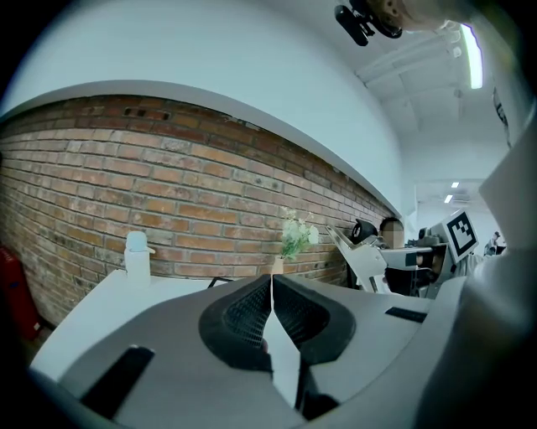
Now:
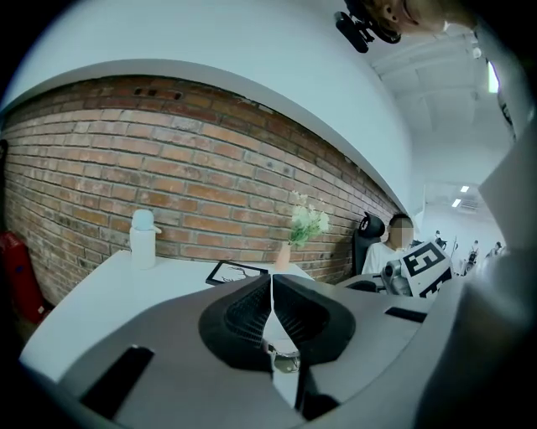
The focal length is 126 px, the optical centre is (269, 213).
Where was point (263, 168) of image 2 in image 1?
[252, 185]
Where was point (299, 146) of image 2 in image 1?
[287, 160]
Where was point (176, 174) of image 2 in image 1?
[167, 195]
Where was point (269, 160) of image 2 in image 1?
[258, 177]
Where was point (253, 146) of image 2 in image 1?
[241, 163]
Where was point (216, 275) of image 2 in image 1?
hidden
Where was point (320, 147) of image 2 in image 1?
[308, 160]
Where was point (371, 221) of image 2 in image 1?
[362, 227]
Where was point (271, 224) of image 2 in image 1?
[263, 239]
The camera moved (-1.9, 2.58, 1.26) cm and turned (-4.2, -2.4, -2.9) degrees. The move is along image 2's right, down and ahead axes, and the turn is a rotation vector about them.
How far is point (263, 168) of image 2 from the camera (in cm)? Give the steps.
Match in image 1: (252, 185)
Lens distortion: small
With the camera's turn undone = (252, 185) rotated by (4.2, 2.4, 2.9) degrees = (259, 175)
Disparity in y = 175 − 168 = 7 px, too small to triangulate
Estimated depth ≈ 51.0 cm
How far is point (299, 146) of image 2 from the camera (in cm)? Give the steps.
Match in image 1: (287, 160)
Lens distortion: too large to triangulate
Estimated depth ≈ 56.7 cm
